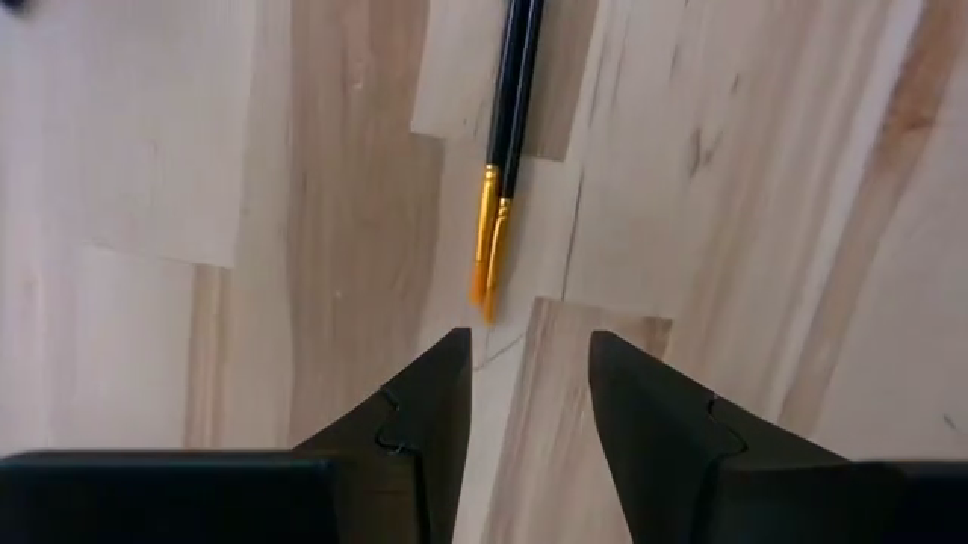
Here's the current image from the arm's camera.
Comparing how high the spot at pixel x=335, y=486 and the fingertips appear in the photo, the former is lower.
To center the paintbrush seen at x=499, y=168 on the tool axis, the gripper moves 0.007 m to the left and 0.037 m up.
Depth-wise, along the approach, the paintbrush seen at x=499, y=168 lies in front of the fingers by 0.042 m.
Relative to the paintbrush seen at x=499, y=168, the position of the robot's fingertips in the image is lower.
